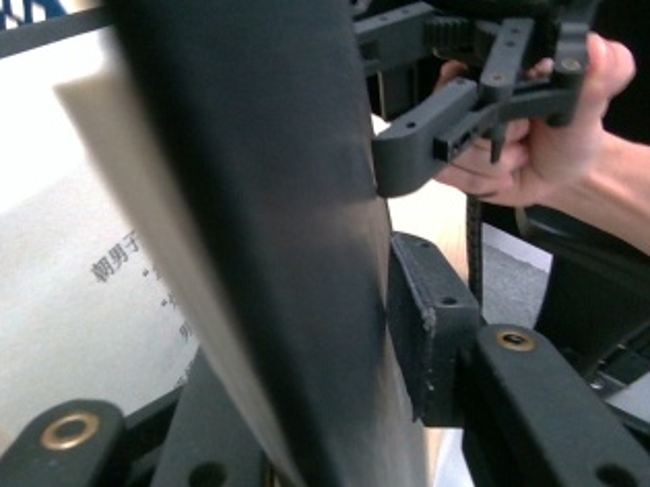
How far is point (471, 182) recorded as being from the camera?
23.8 centimetres

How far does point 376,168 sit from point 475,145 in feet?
0.323

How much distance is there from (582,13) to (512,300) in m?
1.564

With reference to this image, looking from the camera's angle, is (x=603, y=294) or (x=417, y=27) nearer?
(x=417, y=27)

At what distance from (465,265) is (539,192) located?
12.8cm

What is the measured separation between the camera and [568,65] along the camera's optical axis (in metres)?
0.151

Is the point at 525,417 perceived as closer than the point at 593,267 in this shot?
Yes

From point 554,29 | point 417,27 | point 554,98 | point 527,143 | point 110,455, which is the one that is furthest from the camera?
point 527,143

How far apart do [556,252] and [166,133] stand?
16.30 inches

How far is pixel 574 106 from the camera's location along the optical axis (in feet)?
0.522

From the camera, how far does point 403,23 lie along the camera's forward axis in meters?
0.191

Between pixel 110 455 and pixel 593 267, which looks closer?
pixel 110 455

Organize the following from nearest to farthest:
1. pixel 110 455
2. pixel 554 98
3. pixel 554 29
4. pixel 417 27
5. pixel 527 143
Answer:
pixel 110 455
pixel 554 98
pixel 554 29
pixel 417 27
pixel 527 143

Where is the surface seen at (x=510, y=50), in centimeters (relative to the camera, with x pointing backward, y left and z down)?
(-16.2, -6.6, -6.9)

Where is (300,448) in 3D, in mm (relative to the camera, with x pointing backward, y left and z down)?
(-50, 3, 23)

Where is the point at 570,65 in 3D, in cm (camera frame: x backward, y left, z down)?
(-15.1, -8.2, -5.9)

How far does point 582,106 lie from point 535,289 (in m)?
1.615

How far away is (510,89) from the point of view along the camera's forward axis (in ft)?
0.490

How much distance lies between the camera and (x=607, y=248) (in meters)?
0.371

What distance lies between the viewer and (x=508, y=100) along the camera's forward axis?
0.151 meters

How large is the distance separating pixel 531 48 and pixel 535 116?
1.60 inches

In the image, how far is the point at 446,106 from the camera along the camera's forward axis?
140mm

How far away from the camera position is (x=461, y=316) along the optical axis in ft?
0.235
